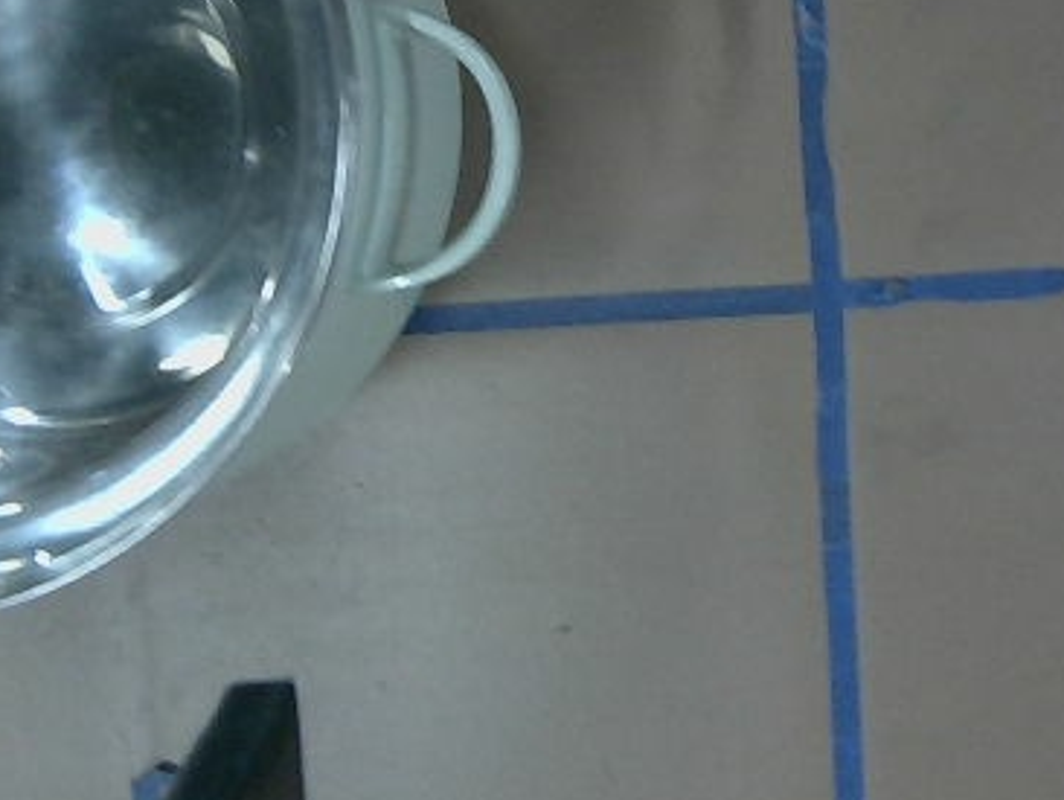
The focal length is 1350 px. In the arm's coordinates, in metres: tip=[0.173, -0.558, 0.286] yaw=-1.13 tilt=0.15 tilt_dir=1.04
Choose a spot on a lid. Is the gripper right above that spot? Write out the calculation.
Lid: at (135, 184)
Going straight down, the gripper lands at: (718, 401)
Offset right in the picture ≈ -0.175 m
Offset up in the picture ≈ 0.075 m
Picture right, in the arm's axes = (cos(yaw), sin(yaw)) = (cos(-1.13), sin(-1.13)) = (0.427, -0.904)
Picture up, in the arm's axes = (-sin(yaw), cos(yaw)) = (0.904, 0.427)
Move = offset right × picture right + offset up × picture up = -0.175 × (0.427, -0.904) + 0.075 × (0.904, 0.427) = (-0.007, 0.190) m
New position = tip + move = (0.173, -0.558) + (-0.007, 0.190) = (0.166, -0.368) m
Distance to move = √((-0.007)² + 0.190²) = 0.190 m
Lined up (within 0.02 m)? 0.190 ≥ 0.02, so no
